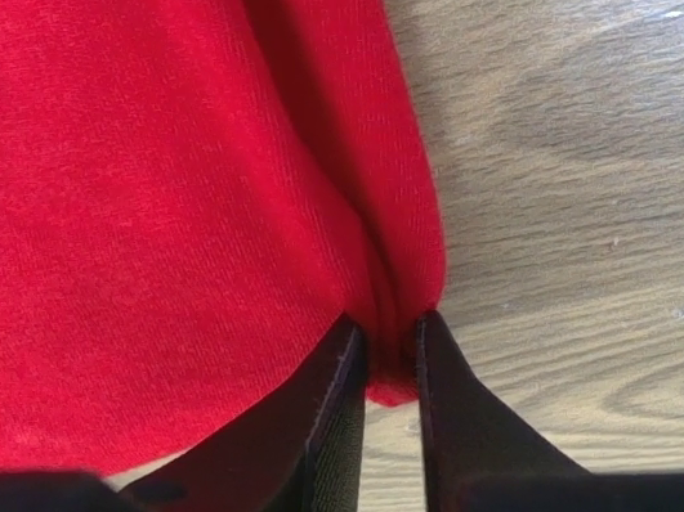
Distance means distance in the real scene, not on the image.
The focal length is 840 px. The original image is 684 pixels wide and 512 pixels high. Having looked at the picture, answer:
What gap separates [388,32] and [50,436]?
0.116 metres

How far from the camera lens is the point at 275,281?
144mm

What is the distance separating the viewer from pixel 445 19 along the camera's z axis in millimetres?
114

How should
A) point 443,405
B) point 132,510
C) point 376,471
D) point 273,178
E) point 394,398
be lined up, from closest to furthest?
point 132,510
point 443,405
point 273,178
point 394,398
point 376,471

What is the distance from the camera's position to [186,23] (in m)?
0.114

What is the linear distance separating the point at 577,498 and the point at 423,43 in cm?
9.3

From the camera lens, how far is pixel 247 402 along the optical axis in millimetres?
166

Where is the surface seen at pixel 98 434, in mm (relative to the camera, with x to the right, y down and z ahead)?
(-49, 36, 179)

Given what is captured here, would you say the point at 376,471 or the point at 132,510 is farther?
the point at 376,471

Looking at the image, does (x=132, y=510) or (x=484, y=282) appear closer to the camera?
(x=132, y=510)

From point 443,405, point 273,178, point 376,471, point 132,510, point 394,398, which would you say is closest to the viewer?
point 132,510

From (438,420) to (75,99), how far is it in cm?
7.2

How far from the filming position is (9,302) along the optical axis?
155 mm

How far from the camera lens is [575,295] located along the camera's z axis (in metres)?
0.145

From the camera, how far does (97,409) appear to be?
173mm

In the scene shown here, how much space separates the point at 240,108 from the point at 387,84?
0.070 ft

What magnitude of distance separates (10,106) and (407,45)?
2.34 inches

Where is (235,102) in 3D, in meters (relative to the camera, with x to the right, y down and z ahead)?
(-0.015, -0.022, 0.121)

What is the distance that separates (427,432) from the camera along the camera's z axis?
0.310 feet

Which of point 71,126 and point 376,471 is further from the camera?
point 376,471

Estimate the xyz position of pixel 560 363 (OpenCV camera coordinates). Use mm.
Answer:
(42, 20, 157)

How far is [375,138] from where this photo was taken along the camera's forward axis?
0.125 m

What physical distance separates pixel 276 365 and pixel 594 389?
0.061 meters
